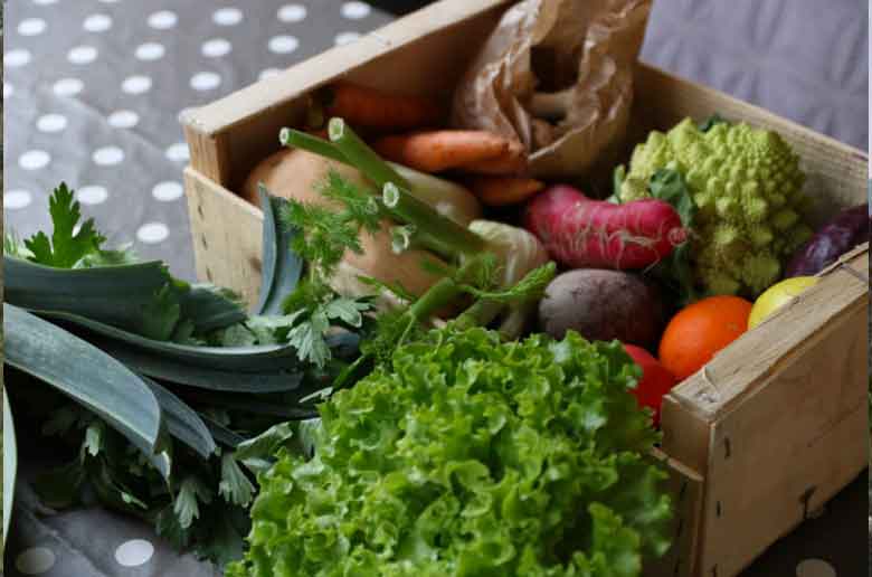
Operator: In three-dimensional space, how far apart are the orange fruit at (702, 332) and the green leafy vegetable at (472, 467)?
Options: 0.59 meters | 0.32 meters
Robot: 0.32 meters
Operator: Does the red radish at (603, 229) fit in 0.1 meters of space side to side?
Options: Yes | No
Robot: Yes
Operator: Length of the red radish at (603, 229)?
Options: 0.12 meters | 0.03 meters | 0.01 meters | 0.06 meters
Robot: 0.12 meters
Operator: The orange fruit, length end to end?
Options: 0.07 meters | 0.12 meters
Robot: 0.07 meters
